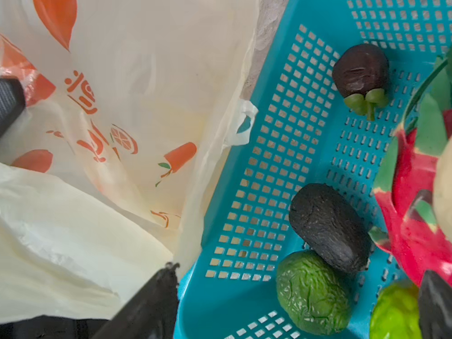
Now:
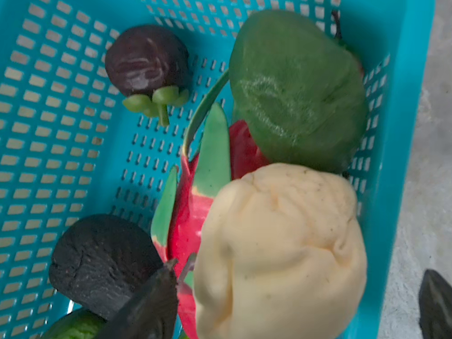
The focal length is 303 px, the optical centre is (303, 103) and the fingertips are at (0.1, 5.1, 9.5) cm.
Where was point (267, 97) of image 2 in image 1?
out of view
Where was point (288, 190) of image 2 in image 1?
out of view
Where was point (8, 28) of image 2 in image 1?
[285, 49]
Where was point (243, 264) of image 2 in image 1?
out of view
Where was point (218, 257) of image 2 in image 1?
out of view
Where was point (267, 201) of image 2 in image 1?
out of view
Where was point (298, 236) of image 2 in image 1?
out of view
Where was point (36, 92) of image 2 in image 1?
[292, 91]
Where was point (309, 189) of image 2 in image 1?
out of view
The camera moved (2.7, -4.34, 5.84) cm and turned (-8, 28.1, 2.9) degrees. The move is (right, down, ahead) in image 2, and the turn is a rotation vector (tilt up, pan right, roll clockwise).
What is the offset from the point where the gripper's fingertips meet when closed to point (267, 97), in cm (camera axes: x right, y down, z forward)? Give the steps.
Match in image 1: out of view, so can't triangulate
Depth ~ 13.0 cm
Right of the camera = (x - centre x) * depth / focal length = (267 - 303) * 13.0 / 303 = -1.5 cm
Down from the camera = (y - centre y) * depth / focal length = (97 - 103) * 13.0 / 303 = -0.3 cm
Offset = (right, down, depth) - fingertips = (-1.5, -0.3, 13.0) - (0.1, 5.1, 9.5) = (-1.6, -5.4, 3.5) cm
Is that point where the fingertips would close? no
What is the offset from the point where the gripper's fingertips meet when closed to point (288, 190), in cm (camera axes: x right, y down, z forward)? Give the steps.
Match in image 1: out of view, so can't triangulate
Depth ~ 11.1 cm
Right of the camera ~ -0.6 cm
Down from the camera ~ 2.9 cm
Offset = (right, down, depth) - fingertips = (-0.6, 2.9, 11.1) - (0.1, 5.1, 9.5) = (-0.7, -2.2, 1.6) cm
Is that point where the fingertips would close? no
